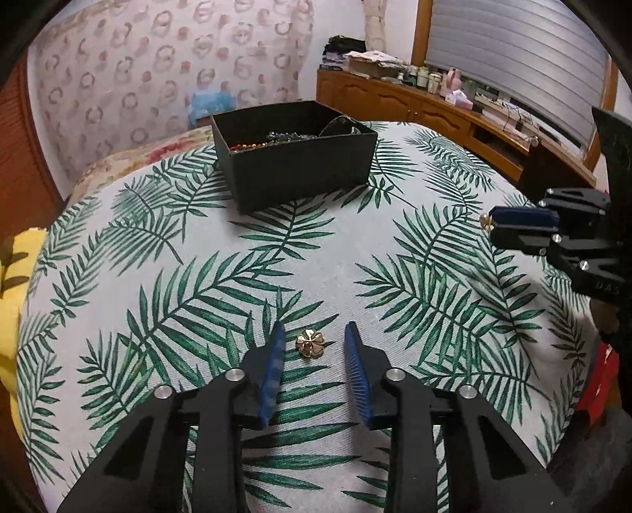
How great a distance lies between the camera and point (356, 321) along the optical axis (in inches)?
5.42

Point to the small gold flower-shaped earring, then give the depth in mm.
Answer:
(310, 342), 126 mm

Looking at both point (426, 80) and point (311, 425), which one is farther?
point (426, 80)

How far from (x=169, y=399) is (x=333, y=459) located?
80mm

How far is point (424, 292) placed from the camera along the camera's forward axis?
0.501 ft

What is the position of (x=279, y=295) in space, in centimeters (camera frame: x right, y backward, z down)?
(-2.2, -14.6, 1.6)

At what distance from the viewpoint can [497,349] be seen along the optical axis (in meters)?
0.126

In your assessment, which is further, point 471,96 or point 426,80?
point 426,80

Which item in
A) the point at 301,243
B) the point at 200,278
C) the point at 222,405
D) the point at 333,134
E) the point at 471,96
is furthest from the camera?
the point at 471,96

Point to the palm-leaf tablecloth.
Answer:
(395, 276)

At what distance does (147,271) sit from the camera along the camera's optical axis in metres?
0.149

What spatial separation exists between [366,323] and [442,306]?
57 millimetres

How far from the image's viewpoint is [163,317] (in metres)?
0.129

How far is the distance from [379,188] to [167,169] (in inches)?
9.72

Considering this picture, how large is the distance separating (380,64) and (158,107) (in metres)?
1.650

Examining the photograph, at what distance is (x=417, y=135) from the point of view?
0.352m

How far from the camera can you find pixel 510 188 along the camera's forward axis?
11.18 inches

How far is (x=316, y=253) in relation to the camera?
0.168m

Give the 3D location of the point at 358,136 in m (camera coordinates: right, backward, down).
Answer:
(0.035, -0.177, -0.109)
